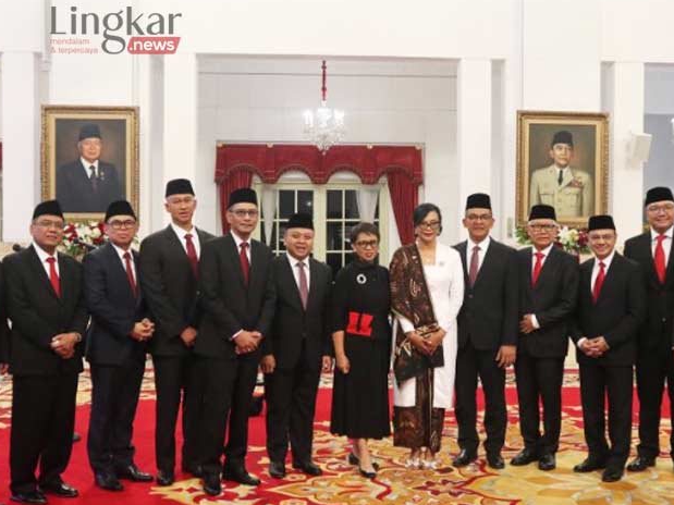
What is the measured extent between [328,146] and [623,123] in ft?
14.5

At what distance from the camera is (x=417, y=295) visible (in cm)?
510

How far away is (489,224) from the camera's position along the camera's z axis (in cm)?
539

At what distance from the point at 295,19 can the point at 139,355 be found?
569 centimetres

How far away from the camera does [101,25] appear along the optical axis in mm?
9361

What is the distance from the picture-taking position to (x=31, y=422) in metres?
4.40

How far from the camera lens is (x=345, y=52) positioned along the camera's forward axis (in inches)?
378

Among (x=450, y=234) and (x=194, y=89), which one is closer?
(x=194, y=89)

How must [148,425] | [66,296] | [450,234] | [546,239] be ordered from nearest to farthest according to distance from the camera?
[66,296] < [546,239] < [148,425] < [450,234]

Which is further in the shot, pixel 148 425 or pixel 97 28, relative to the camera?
pixel 97 28

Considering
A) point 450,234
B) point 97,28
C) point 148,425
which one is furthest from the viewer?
point 450,234

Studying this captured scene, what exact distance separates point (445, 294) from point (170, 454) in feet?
6.46

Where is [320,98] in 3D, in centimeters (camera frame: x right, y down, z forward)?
(-27, -251, 1309)

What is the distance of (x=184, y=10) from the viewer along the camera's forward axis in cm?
945

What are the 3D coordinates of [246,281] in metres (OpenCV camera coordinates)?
(-0.54, 0.17, 4.83)

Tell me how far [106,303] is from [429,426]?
2.16 metres

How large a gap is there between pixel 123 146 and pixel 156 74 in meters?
1.14

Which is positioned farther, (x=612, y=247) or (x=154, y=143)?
(x=154, y=143)

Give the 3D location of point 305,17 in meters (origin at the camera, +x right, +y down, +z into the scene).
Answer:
(-0.38, -2.80, 9.57)

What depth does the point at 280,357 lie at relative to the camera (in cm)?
505

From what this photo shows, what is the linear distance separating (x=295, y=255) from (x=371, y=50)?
5.20 meters

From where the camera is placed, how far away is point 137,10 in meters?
9.40

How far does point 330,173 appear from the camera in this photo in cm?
1327
